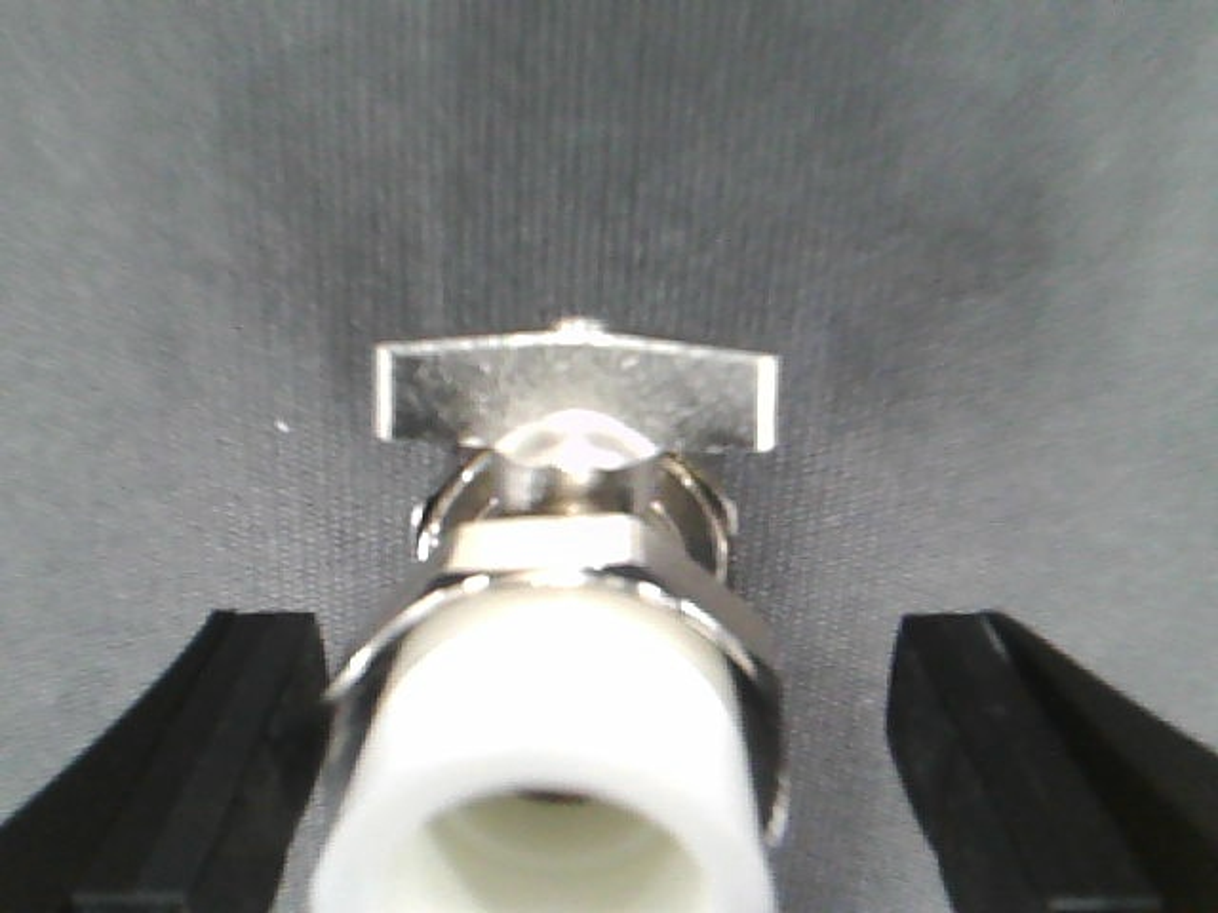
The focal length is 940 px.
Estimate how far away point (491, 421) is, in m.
0.116
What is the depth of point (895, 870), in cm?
20.5
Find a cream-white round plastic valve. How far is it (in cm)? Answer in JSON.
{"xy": [552, 765], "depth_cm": 7.9}
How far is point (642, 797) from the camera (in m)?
0.080
